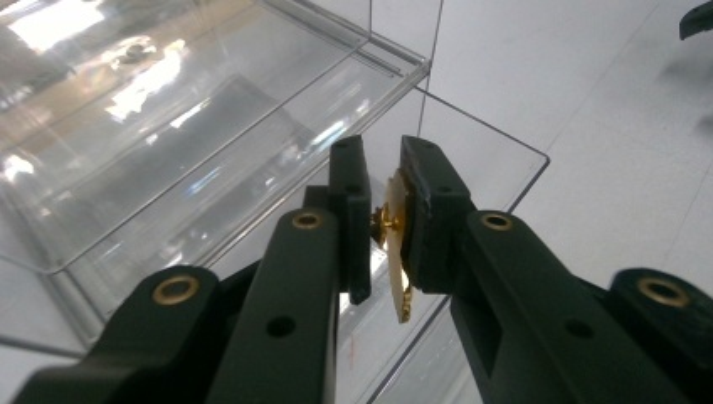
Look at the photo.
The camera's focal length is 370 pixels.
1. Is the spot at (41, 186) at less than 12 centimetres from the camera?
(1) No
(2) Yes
(1) No
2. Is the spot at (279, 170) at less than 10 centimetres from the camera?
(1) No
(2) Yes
(1) No
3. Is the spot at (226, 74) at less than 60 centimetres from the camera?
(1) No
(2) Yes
(2) Yes
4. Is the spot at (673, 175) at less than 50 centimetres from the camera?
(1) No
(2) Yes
(2) Yes
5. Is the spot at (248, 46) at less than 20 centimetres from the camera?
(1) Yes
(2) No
(2) No
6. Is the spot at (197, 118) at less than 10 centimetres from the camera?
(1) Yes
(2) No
(2) No
